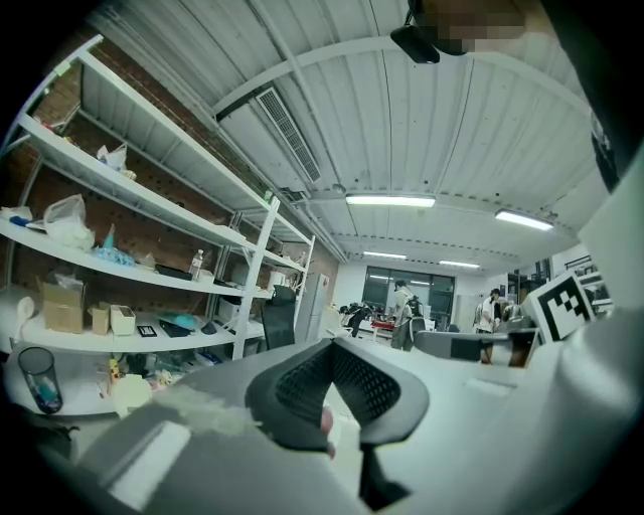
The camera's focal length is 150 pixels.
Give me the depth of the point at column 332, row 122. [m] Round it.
Approximately 1.2 meters.
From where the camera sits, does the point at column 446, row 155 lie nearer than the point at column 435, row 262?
Yep.
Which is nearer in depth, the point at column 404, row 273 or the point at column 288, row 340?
The point at column 288, row 340.
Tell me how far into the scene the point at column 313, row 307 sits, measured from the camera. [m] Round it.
Approximately 2.7 meters.
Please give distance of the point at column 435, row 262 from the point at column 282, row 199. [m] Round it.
Approximately 4.9 meters.
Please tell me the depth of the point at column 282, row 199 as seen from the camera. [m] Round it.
Approximately 2.3 meters.
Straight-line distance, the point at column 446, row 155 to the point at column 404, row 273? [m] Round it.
Approximately 4.3 meters.
